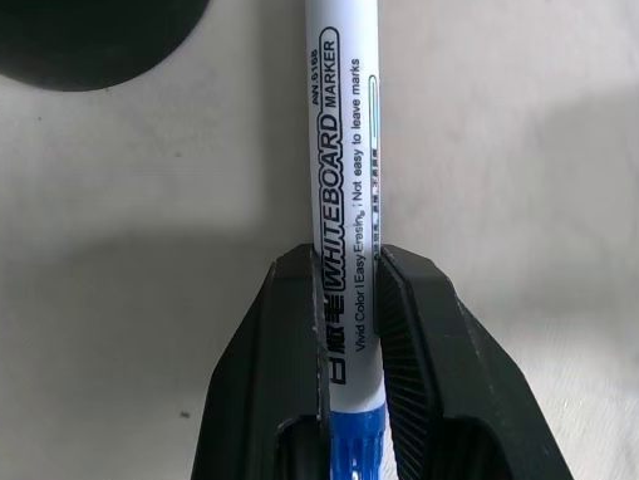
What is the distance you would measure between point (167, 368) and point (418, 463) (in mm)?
50

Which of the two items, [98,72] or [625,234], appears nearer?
[98,72]

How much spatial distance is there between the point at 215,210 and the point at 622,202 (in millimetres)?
90

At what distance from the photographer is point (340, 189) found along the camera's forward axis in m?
0.090

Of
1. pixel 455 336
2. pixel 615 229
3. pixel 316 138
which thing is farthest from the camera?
pixel 615 229

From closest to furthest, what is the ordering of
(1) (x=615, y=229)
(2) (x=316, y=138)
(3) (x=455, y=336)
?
(3) (x=455, y=336), (2) (x=316, y=138), (1) (x=615, y=229)

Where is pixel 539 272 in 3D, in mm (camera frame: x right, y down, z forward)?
(48, 7, 109)

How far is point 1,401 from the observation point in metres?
0.091

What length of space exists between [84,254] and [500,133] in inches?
3.50

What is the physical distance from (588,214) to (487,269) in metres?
0.027

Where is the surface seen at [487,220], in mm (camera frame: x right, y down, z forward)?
(36, -4, 107)

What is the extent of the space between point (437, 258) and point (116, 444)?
0.073 m

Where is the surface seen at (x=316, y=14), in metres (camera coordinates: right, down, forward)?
(0.000, -0.041, 0.088)

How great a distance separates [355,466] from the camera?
0.319 ft

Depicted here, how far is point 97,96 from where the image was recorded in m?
0.092

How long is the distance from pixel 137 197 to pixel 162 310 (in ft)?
0.073

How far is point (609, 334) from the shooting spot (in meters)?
0.111

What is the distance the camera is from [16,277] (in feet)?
0.300

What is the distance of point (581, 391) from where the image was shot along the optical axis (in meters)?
0.111

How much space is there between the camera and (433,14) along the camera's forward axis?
10.4 centimetres

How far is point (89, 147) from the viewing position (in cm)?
9.2

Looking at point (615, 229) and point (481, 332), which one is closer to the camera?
point (481, 332)

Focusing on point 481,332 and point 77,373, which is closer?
point 481,332
